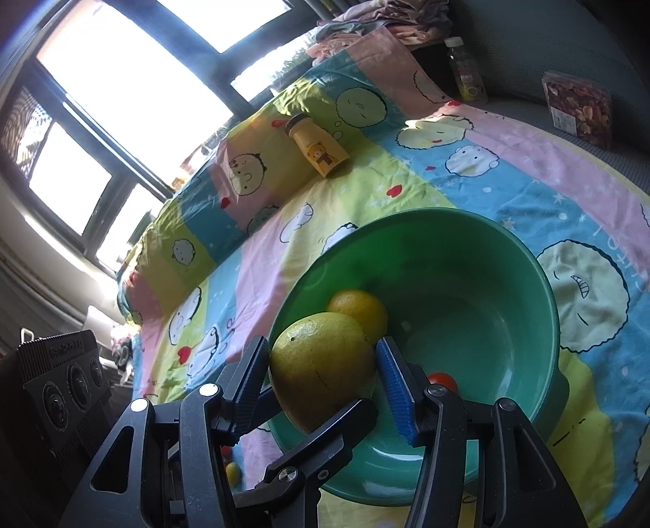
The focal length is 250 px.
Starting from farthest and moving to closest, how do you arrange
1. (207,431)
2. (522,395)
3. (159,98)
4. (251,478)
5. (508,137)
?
(159,98)
(508,137)
(251,478)
(522,395)
(207,431)

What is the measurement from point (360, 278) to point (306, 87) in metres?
0.48

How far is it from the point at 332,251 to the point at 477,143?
30.5 cm

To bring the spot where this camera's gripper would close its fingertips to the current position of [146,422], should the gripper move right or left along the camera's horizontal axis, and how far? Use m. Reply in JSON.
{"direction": "left", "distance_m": 0.056}

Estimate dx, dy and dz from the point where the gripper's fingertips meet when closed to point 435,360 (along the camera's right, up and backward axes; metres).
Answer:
(0.088, -0.029, -0.049)

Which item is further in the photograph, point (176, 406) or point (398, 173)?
point (398, 173)

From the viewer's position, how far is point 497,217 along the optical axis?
0.21 meters

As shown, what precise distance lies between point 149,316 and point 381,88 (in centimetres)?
88.0

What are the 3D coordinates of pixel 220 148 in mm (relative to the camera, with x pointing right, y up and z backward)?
(-232, 292, -478)

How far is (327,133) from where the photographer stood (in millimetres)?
426

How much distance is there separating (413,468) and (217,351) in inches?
12.49

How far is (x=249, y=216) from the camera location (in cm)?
54.7

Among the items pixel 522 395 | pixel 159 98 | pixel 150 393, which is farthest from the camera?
pixel 159 98

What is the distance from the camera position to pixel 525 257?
10.8 centimetres

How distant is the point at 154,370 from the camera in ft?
1.60

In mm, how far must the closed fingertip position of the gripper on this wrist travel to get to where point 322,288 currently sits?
100

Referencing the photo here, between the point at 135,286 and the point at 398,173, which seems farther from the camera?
the point at 135,286

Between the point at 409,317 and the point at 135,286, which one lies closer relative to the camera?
the point at 409,317

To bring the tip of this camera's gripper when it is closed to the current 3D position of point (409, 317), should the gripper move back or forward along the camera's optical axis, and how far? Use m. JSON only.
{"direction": "forward", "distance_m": 0.083}

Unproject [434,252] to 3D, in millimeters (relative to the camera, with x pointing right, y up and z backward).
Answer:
(95, 22, -200)

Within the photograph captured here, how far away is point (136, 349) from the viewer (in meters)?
0.60

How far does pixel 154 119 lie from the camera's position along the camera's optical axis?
2.727 feet

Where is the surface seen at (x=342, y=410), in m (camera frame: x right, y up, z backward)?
(0.008, -0.053, -0.091)

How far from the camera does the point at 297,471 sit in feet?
0.21

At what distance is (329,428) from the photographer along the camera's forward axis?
0.08 metres

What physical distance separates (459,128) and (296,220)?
0.34 meters

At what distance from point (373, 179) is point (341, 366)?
33.7cm
